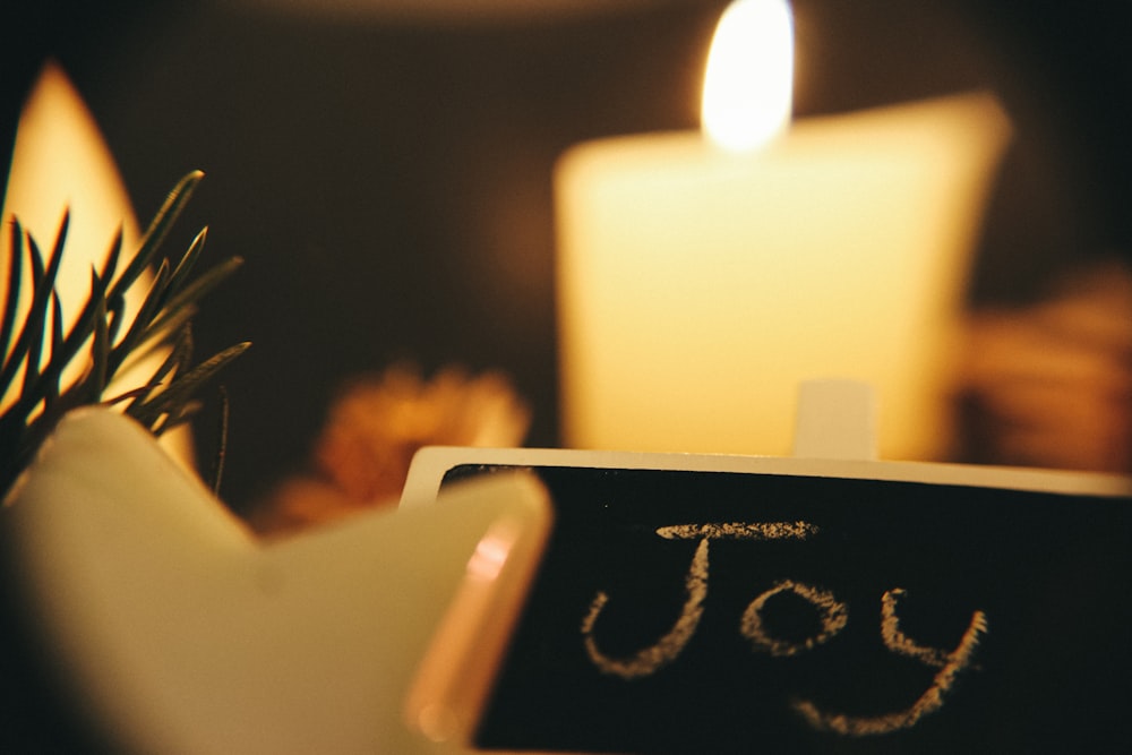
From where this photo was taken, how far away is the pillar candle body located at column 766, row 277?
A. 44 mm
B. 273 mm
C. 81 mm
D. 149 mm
D.
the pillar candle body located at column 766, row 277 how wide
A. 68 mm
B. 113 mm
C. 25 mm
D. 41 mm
A.
